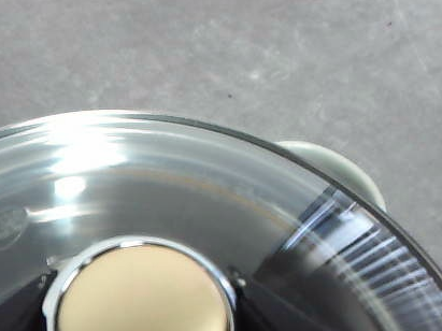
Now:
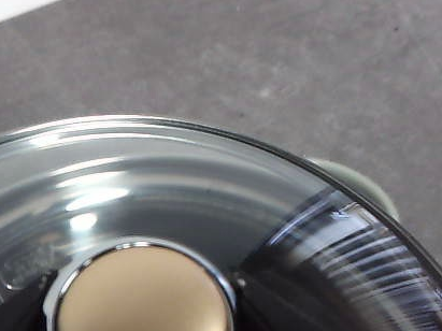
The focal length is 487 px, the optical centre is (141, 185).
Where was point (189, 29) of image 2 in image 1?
[184, 1]
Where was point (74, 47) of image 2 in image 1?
[63, 7]
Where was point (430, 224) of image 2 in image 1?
[405, 221]
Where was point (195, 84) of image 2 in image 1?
[185, 59]
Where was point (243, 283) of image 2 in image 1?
on the gripper
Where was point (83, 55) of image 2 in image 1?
[71, 16]
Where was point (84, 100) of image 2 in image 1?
[69, 64]
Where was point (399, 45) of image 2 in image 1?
[391, 40]
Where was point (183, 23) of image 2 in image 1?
out of view
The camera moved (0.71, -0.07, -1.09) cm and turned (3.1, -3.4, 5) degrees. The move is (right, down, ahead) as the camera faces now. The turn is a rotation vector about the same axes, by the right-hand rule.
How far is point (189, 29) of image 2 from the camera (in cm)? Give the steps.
Same point in image 1: (184, 1)
Lens distortion: small
Without the rotation = (184, 1) rotated by (-3.1, 3.4, -5) degrees = (197, 25)
Parallax in x = 197 - 189 = 8 px, too small to triangulate
Estimated depth: about 54.9 cm
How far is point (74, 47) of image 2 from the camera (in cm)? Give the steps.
Same point in image 1: (63, 7)
Lens distortion: small
Without the rotation = (63, 7) rotated by (-3.1, 3.4, -5) degrees = (80, 44)
Parallax in x = 80 - 74 = 6 px, too small to triangulate
Estimated depth: about 53.8 cm
